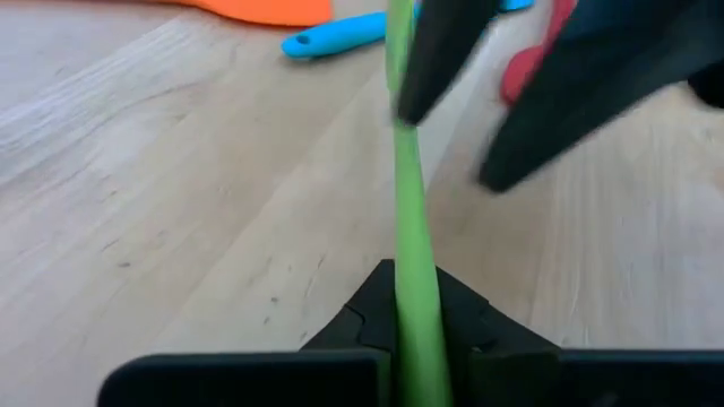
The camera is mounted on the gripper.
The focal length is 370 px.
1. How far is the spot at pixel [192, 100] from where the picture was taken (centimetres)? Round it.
15 centimetres
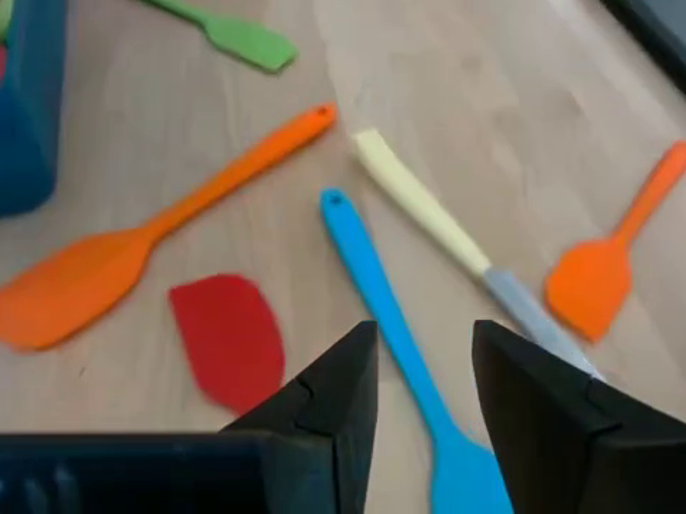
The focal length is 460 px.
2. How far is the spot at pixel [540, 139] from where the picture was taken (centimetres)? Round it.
31 centimetres
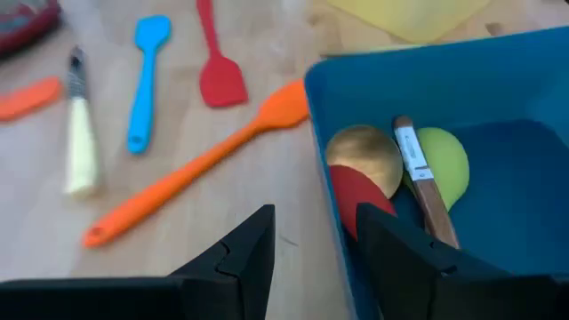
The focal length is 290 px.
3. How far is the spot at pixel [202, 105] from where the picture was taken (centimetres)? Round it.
25 centimetres
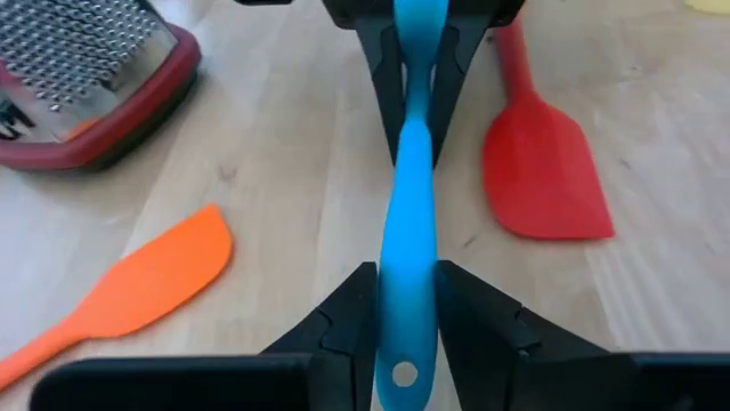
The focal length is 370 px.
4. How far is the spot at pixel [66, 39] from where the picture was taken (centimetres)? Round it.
17 centimetres
